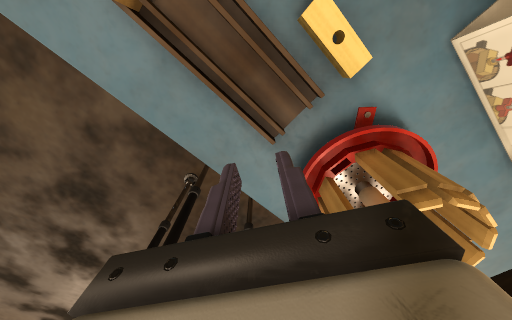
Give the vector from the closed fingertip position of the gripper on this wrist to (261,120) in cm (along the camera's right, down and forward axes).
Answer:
(0.9, -8.2, 19.5)

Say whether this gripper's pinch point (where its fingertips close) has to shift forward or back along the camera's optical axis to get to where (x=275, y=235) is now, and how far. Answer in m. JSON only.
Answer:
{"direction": "back", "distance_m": 0.093}

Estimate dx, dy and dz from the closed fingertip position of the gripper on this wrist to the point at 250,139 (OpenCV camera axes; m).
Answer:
(-0.013, -0.048, 0.218)

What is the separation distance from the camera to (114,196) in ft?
4.524

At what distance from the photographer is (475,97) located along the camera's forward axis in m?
0.334

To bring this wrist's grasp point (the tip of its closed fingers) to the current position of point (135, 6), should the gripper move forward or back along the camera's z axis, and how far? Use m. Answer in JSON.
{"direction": "forward", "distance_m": 0.107}

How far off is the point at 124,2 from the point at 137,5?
0.086 ft

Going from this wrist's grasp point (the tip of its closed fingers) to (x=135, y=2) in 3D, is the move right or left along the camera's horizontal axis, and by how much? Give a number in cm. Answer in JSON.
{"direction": "left", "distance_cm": 16.9}

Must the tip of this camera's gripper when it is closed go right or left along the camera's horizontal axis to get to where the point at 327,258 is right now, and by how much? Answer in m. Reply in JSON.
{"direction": "right", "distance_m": 0.018}

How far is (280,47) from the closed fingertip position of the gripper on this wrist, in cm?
21.5

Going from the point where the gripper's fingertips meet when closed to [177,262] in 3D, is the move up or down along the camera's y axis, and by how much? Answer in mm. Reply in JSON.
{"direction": "down", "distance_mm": 28}

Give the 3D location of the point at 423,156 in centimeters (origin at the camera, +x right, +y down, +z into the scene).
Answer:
(31.0, -0.6, 33.8)

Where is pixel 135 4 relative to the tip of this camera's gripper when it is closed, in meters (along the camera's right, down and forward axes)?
(-0.171, -0.225, 0.104)

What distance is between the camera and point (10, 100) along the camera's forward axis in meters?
1.066

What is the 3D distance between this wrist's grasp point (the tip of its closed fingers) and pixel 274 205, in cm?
31.6

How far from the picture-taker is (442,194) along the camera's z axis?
0.210 meters

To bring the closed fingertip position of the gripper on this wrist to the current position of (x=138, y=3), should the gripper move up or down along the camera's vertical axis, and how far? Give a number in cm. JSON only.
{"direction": "up", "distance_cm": 22.9}

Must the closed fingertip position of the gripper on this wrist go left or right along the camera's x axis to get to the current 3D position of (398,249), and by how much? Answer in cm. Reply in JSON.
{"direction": "right", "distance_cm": 3.5}
